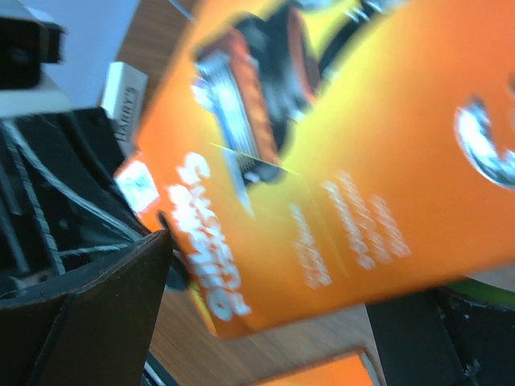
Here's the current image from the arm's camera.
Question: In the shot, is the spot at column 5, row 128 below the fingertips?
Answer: no

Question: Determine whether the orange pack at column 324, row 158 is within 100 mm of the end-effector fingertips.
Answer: yes

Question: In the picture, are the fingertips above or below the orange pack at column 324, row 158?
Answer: below

